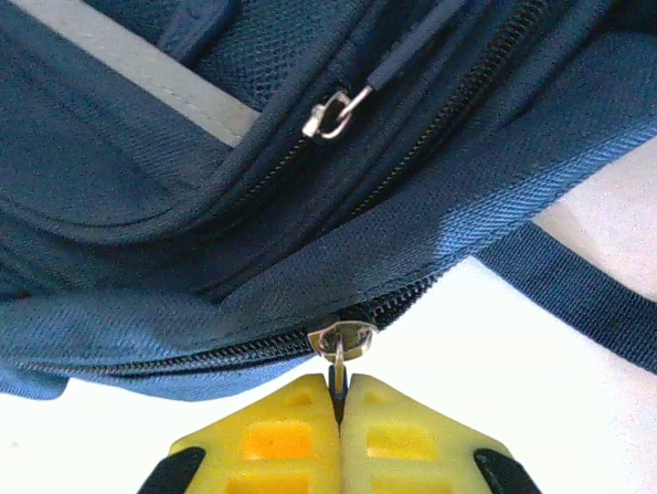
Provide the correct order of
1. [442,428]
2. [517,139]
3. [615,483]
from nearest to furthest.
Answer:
1. [442,428]
2. [517,139]
3. [615,483]

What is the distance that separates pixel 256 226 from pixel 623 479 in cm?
16.7

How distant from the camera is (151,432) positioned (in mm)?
228

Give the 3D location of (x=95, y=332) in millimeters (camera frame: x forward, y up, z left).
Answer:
(100, -20, 54)

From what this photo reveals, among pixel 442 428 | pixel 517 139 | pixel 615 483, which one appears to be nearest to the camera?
pixel 442 428

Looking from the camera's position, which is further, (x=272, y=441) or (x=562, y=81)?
(x=562, y=81)

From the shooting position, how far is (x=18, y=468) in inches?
10.22

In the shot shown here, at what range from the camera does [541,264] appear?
0.524 feet

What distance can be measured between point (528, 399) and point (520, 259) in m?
0.06

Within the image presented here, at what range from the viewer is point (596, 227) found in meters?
0.16

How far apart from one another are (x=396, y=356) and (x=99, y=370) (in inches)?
4.69

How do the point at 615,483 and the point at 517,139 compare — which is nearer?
the point at 517,139

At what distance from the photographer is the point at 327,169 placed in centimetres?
10.7

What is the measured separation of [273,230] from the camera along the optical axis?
0.375 ft

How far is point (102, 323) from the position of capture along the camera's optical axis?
0.327 feet

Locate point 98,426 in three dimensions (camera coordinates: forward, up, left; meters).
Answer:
(0.240, -0.099, 0.127)

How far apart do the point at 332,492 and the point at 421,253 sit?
0.05 metres

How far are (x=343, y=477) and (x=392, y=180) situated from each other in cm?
6.9

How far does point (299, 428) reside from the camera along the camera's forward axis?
7.2 centimetres

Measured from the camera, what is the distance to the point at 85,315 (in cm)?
10.1

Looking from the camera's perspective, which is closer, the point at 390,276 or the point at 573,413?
the point at 390,276

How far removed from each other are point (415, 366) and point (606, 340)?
0.07 metres

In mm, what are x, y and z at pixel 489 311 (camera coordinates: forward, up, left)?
(174, -26, -65)
